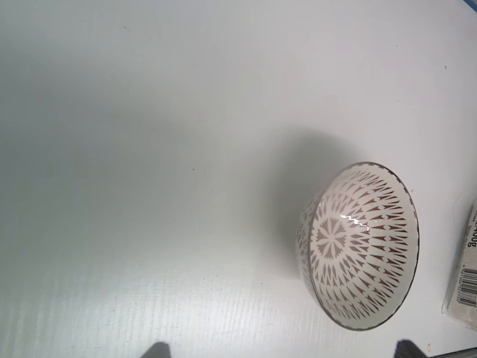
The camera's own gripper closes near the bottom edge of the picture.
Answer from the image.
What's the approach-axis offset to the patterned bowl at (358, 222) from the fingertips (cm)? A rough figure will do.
16 cm

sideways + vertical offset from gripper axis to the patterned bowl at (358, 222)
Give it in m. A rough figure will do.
0.07 m to the right, 0.06 m down

